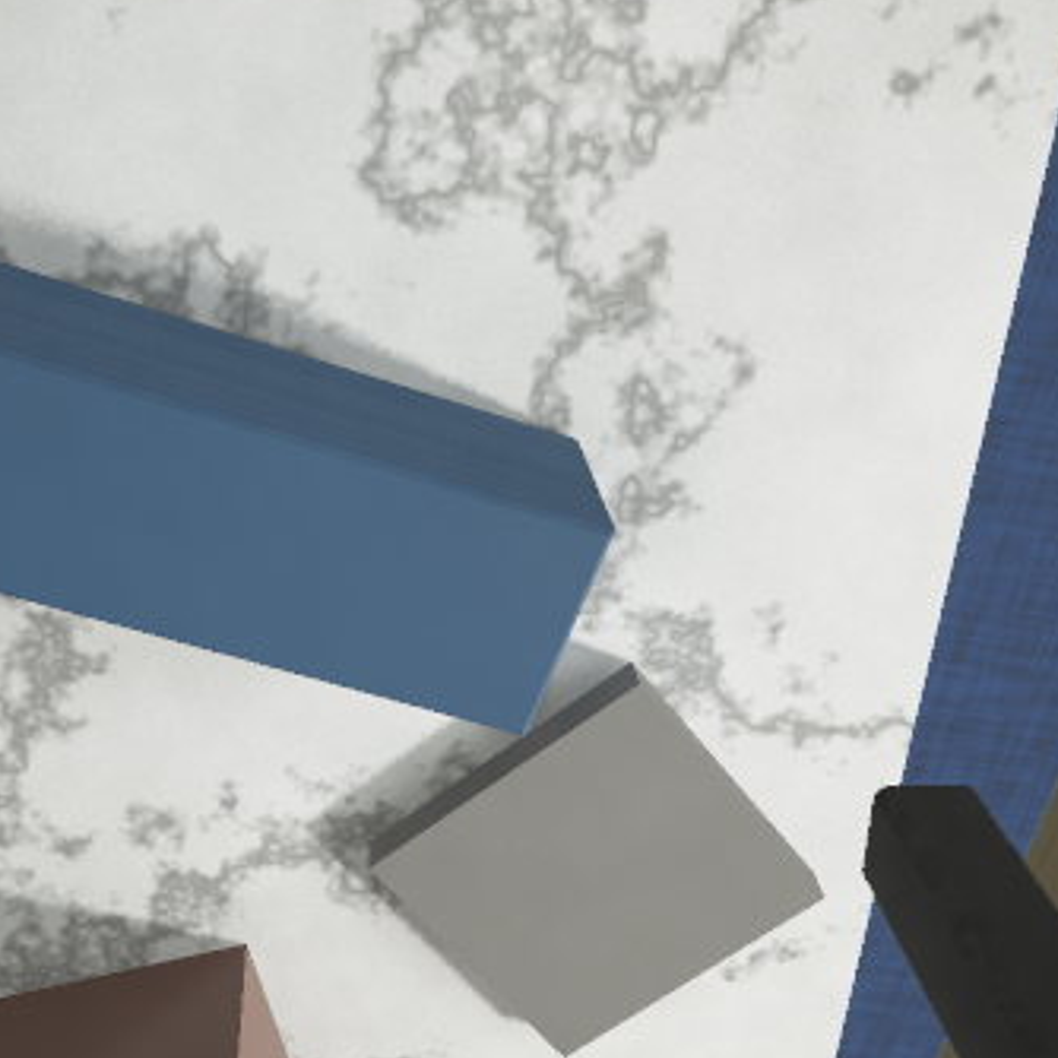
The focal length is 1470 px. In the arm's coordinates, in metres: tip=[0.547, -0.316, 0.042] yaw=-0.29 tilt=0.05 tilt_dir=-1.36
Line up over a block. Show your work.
Block: pixel (229, 495)
Where the gripper would land: (354, 457)
Error right in the picture ~ -0.019 m
Error up in the picture ~ -0.007 m
Picture right, in the arm's axes = (cos(yaw), sin(yaw)) = (cos(-0.29), sin(-0.29)) = (0.958, -0.286)
Picture up, in the arm's axes = (-sin(yaw), cos(yaw)) = (0.286, 0.958)
Move = error right * picture right + error up * picture up = -0.019 * (0.958, -0.286) + (-0.007) * (0.286, 0.958) = (-0.020, -0.001) m
New position = tip + move = (0.547, -0.316) + (-0.020, -0.001) = (0.527, -0.317) m
Length of the move = sqrt((-0.020)**2 + (-0.001)**2) = 0.02002 m
Lined up before the move (within 0.02 m)? 0.02002 >= 0.02, so no
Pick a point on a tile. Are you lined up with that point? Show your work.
Tile: pixel (593, 863)
Where the gripper would land: (354, 457)
Error right in the picture ~ 0.046 m
Error up in the picture ~ -0.099 m
Picture right, in the arm's axes = (cos(yaw), sin(yaw)) = (cos(-0.29), sin(-0.29)) = (0.958, -0.286)
Picture up, in the arm's axes = (-sin(yaw), cos(yaw)) = (0.286, 0.958)
Move = error right * picture right + error up * picture up = 0.046 * (0.958, -0.286) + (-0.099) * (0.286, 0.958) = (0.016, -0.108) m
New position = tip + move = (0.547, -0.316) + (0.016, -0.108) = (0.563, -0.424) m
Length of the move = sqrt(0.016**2 + (-0.108)**2) = 0.109 m
Lined up (within 0.02 m)? 0.109 >= 0.02, so no
